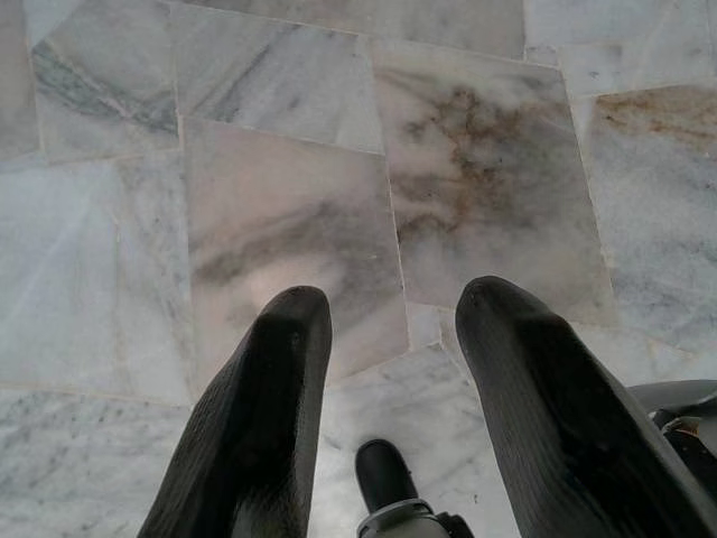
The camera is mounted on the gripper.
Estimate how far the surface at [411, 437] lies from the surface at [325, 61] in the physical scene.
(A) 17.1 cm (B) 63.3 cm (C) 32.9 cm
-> (B)
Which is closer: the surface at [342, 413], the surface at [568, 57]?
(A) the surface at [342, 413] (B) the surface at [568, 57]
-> (A)
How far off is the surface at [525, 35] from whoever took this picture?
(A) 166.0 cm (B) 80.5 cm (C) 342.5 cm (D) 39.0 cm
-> (B)
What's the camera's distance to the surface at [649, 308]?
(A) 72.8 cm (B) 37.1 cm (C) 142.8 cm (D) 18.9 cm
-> (A)
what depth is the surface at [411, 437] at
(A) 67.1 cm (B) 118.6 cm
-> (A)
